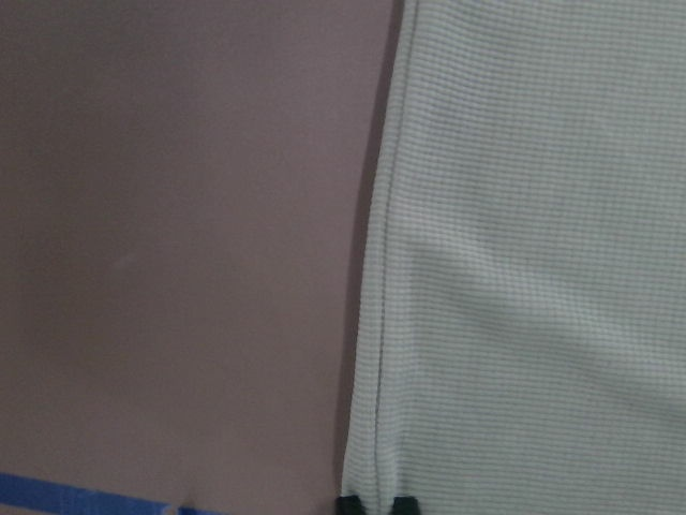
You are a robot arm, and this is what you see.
Tell me the distance from the viewpoint to the surface at column 293, row 469. (Unit: inches) Roughly is fine.
The surface at column 293, row 469 sits about 6 in away.
depth of the surface at column 32, row 444
(Unit: inches) Roughly is fine.
6 in.
How much distance separates the camera from the surface at column 568, row 46? (Unit: inches) Roughly is fine.
6 in, roughly.
